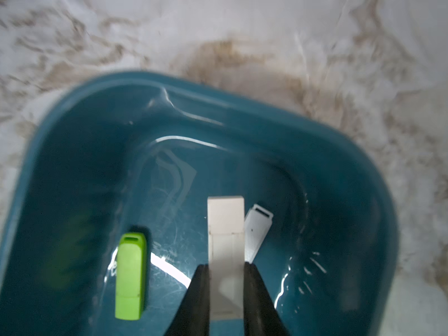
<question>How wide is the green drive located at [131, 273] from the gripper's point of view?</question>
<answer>0.8 in</answer>
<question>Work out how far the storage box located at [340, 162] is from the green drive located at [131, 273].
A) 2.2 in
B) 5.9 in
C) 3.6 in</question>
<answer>B</answer>
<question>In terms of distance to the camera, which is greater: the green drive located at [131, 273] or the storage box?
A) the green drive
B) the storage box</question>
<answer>A</answer>
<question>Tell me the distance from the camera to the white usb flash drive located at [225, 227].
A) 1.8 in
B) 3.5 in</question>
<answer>B</answer>
